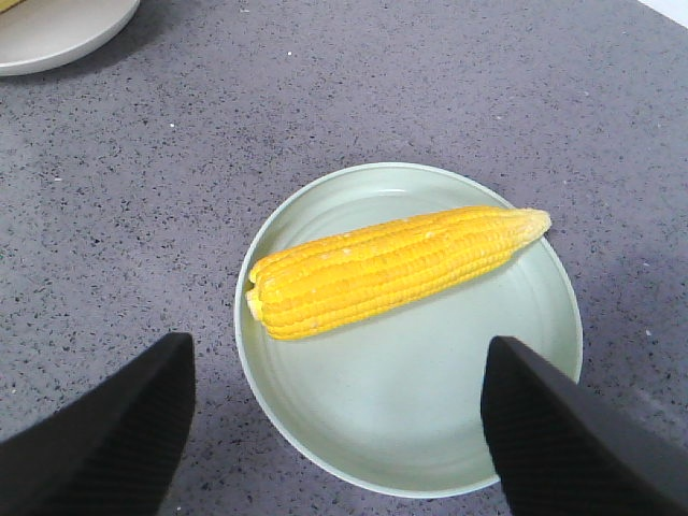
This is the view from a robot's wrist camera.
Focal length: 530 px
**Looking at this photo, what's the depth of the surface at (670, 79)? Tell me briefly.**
The surface at (670, 79) lies at roughly 0.438 metres from the camera.

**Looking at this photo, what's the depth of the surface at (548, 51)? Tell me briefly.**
The surface at (548, 51) lies at roughly 0.441 metres from the camera.

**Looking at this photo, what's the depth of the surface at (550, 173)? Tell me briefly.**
The surface at (550, 173) lies at roughly 0.379 metres from the camera.

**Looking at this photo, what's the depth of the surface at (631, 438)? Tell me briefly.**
The surface at (631, 438) lies at roughly 0.079 metres from the camera.

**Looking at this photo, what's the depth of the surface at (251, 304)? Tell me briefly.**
The surface at (251, 304) lies at roughly 0.278 metres from the camera.

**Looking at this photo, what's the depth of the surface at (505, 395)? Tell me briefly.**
The surface at (505, 395) lies at roughly 0.108 metres from the camera.

